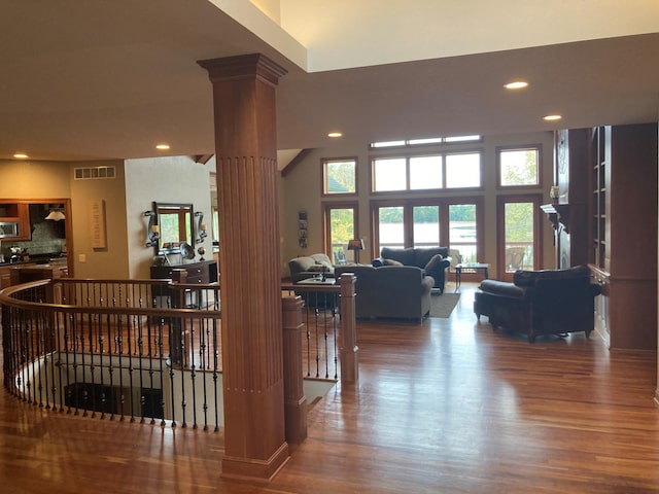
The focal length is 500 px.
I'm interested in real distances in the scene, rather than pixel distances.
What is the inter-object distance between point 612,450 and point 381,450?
5.05ft

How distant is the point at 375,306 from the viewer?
7559mm

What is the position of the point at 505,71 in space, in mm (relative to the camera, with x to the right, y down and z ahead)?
(1152, -1152, 3252)

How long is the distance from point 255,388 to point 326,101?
229 cm

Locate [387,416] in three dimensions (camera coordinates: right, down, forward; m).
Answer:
(0.47, 1.37, 4.02)

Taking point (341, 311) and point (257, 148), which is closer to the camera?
point (257, 148)

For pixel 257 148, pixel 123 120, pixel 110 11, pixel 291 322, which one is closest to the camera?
pixel 110 11

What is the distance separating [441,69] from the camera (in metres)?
3.17

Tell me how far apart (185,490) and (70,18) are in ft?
8.48

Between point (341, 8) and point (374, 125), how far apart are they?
1.94 m

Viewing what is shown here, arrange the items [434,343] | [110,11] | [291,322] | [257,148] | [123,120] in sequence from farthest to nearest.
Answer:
[434,343]
[123,120]
[291,322]
[257,148]
[110,11]

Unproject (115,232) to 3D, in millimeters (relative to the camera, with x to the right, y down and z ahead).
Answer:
(-3328, -233, 7719)

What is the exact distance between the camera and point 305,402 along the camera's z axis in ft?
11.8

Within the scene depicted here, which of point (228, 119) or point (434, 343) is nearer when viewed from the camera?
point (228, 119)

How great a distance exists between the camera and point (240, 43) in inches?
104

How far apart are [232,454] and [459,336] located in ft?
14.0

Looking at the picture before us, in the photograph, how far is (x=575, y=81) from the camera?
11.6 ft

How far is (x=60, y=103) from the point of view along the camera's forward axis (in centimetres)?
389

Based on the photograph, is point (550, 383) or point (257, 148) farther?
point (550, 383)

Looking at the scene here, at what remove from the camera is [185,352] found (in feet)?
19.7

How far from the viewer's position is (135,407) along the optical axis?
6.92m

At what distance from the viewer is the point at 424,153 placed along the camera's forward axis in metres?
12.6

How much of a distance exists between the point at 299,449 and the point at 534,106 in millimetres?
3429
